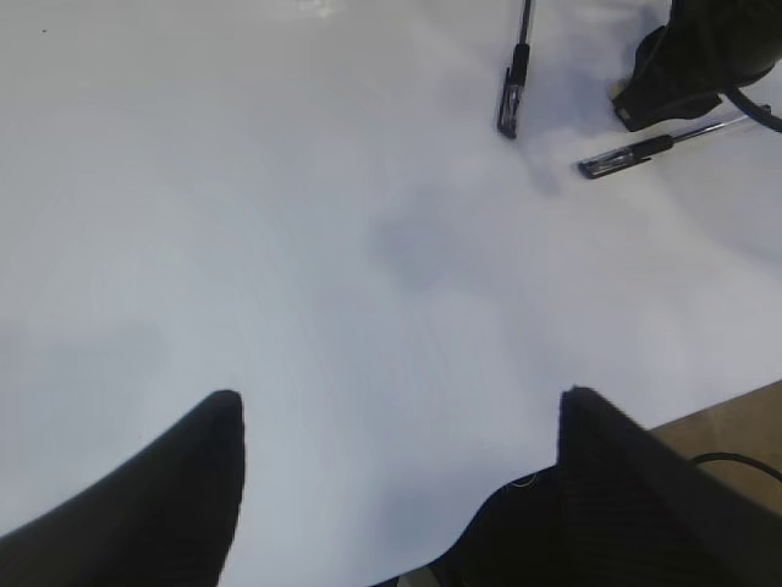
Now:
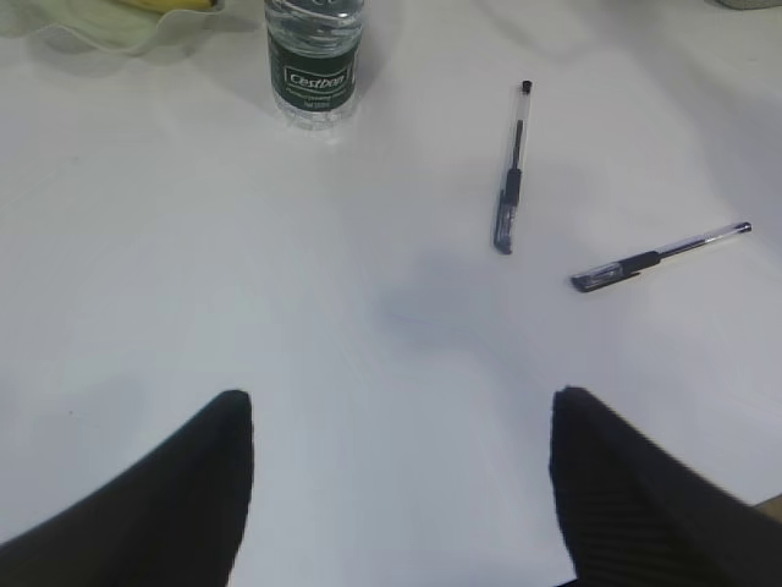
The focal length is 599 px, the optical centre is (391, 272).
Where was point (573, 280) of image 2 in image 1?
[580, 166]
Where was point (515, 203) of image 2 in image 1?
[521, 82]
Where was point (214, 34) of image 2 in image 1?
out of view
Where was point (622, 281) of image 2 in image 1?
[633, 166]
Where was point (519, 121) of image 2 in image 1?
out of view
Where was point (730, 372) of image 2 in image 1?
[738, 261]
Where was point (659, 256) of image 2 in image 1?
[672, 140]
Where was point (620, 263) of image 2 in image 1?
[630, 148]
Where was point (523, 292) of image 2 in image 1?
[527, 180]
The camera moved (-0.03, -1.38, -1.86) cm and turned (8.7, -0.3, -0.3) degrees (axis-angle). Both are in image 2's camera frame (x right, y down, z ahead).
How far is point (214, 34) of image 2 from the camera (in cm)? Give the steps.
Same point in image 1: out of view, so can't triangulate
Estimated depth ≈ 45.7 cm
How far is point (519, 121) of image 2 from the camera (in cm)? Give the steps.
Same point in image 1: out of view, so can't triangulate
Estimated depth ≈ 46.1 cm
